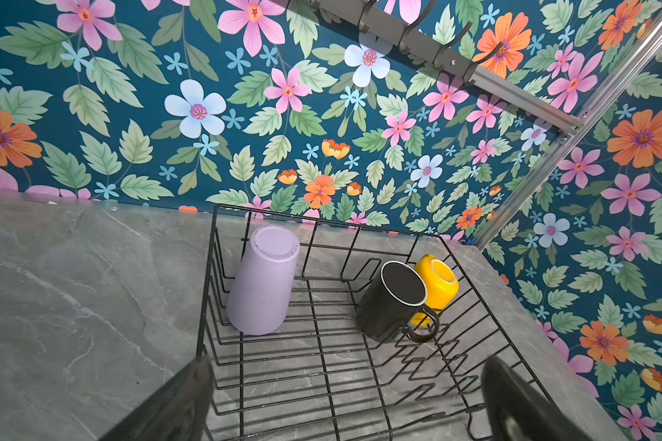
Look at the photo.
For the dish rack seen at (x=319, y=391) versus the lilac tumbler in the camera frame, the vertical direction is down.
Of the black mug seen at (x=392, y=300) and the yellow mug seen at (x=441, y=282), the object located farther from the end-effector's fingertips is the yellow mug.
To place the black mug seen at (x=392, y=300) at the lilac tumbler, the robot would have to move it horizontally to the left in the image.
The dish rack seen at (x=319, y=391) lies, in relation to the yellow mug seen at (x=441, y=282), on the left side of it in the image.
